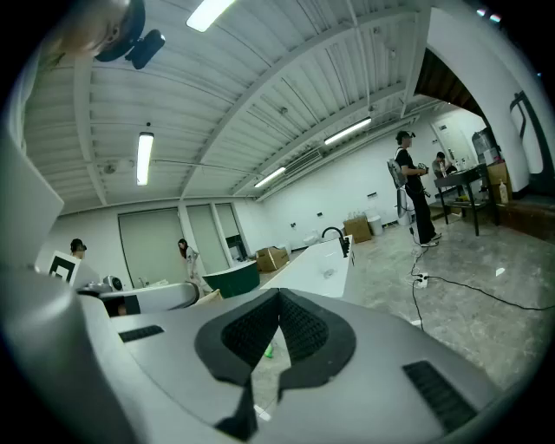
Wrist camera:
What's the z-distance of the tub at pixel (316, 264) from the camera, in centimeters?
202.3

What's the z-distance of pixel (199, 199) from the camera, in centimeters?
359.0

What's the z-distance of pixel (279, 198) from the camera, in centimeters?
524.1

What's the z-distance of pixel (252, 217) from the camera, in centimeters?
503.8

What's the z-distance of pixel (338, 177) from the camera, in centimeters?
389.3

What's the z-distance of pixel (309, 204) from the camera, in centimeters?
459.5

